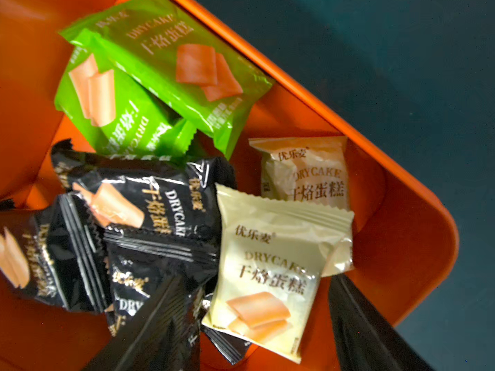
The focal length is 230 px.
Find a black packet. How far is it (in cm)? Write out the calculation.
Location: (162, 194)
Edges: (61, 183), (216, 201)
Size in pixels = √((216 - 61)² + (201 - 183)²) = 156 px
Actual size ≈ 7.0 cm
Depth = focal length · actual size / size in pixels = 230 · 7.0 / 156 = 10.3 cm
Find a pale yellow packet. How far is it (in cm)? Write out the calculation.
Location: (281, 238)
Edges: (257, 344), (285, 201)
Size in pixels = √((285 - 257)² + (344 - 201)²) = 146 px
Actual size ≈ 6.8 cm
Depth = focal length · actual size / size in pixels = 230 · 6.8 / 146 = 10.7 cm
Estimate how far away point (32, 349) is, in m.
0.125
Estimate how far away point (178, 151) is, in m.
0.108
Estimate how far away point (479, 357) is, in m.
0.163
